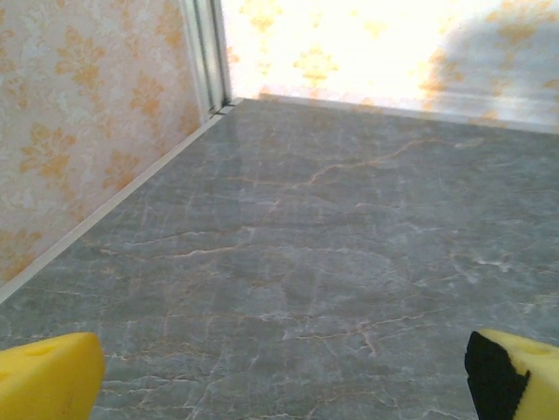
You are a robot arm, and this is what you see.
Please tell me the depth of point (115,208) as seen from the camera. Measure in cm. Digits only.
31.2
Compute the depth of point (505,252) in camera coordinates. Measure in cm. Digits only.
25.2
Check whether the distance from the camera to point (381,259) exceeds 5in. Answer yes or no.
Yes.
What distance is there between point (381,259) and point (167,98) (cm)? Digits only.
34.6
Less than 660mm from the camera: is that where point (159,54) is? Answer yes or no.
Yes.
